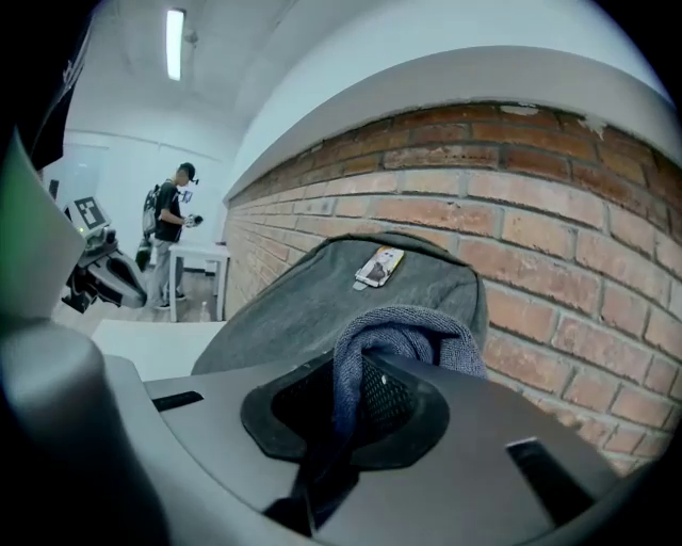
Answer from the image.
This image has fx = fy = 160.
Could you estimate how far the backpack at 309,305 is from the camera (cm)? Leave out the unit.
=> 18.9
Let me check the distance from the cloth at 401,331 to the backpack at 309,305. Give it in cm. Leave out the unit.
=> 12.2
Determine whether the cloth at 401,331 or point 474,239 is closer to the camera.
=> cloth at 401,331
Guess how far point 292,346 is from the lens. Give it in cm. Leave out the unit.
=> 14.3
How far is point 243,220 from where the picture was taken (cm)? Leave out the unit.
=> 121.1
